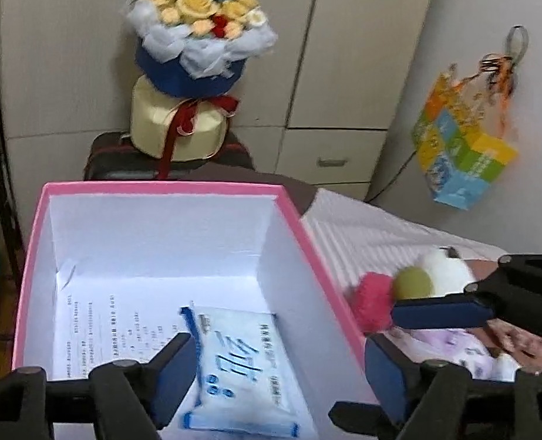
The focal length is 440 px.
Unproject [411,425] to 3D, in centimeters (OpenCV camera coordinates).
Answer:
(2.6, 3.8, 7.2)

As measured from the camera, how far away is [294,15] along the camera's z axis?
3.129ft

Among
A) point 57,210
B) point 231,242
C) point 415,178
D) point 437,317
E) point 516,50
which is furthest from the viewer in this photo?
point 415,178

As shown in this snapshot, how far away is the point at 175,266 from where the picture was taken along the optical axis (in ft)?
1.330

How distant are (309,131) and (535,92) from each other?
60.7 cm

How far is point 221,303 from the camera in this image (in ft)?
1.318

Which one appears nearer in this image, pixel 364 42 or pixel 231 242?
pixel 231 242

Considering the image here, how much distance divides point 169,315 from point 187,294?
0.032m

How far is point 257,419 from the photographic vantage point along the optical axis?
29.1 cm

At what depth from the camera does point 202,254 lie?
0.407 metres

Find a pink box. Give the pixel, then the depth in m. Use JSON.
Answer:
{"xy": [291, 279], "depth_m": 0.360}

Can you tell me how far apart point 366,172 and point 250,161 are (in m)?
0.524

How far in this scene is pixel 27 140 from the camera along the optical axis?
0.888 m

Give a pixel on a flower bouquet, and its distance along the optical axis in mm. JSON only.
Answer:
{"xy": [201, 31], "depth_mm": 644}

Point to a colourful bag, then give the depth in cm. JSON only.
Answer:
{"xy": [460, 142], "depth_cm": 85.6}

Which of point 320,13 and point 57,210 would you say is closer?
point 57,210

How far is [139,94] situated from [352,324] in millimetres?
685

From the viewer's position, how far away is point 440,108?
94.5cm

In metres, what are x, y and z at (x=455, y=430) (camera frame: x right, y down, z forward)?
(0.034, 0.038, 0.069)

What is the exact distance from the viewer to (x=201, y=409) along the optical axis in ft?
0.934
